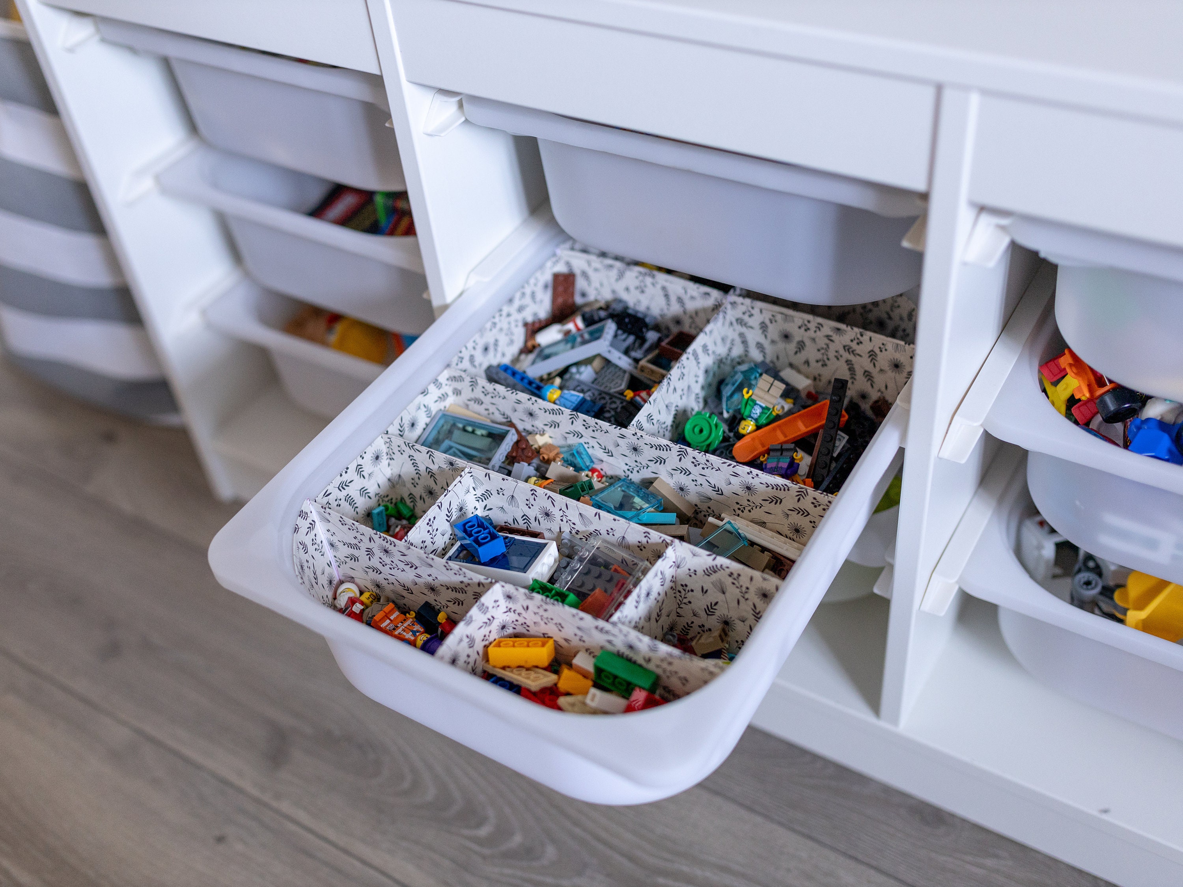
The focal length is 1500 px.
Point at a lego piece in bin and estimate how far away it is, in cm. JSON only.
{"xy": [512, 561], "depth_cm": 86.2}
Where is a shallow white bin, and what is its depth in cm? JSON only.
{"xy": [479, 704], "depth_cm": 73.5}
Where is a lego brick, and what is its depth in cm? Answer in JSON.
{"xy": [524, 675], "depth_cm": 81.1}
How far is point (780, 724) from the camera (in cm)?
113.1
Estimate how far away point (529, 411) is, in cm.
93.0
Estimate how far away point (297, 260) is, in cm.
118.0
